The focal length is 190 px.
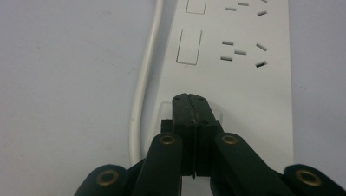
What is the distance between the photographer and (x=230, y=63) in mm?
124

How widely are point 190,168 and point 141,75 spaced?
0.287 ft

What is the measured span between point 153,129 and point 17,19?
18.1 centimetres

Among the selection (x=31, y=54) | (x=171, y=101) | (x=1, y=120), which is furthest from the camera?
(x=31, y=54)

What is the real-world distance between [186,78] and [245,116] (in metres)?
0.04

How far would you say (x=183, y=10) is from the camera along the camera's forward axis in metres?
0.14

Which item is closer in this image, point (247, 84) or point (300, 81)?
point (247, 84)

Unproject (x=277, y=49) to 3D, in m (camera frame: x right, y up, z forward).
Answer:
(0.071, 0.033, 0.129)

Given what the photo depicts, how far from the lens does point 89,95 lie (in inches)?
5.78

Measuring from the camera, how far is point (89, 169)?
0.13 m

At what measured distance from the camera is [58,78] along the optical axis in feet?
0.50

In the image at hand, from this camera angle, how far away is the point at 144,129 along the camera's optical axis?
13.4 cm

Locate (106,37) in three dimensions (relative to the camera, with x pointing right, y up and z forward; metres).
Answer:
(-0.059, 0.054, 0.167)

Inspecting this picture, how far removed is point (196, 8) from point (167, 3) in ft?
0.15

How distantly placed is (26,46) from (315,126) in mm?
244

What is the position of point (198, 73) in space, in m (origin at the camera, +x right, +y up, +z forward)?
(0.016, 0.015, 0.122)

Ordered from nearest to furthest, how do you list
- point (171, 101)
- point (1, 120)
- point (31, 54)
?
point (171, 101)
point (1, 120)
point (31, 54)

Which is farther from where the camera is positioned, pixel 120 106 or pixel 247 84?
pixel 120 106

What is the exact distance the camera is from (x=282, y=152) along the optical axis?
0.344 ft

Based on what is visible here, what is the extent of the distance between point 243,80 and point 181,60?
0.04m

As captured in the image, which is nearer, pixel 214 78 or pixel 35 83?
pixel 214 78

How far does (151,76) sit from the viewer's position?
150mm

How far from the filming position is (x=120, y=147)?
0.434 ft
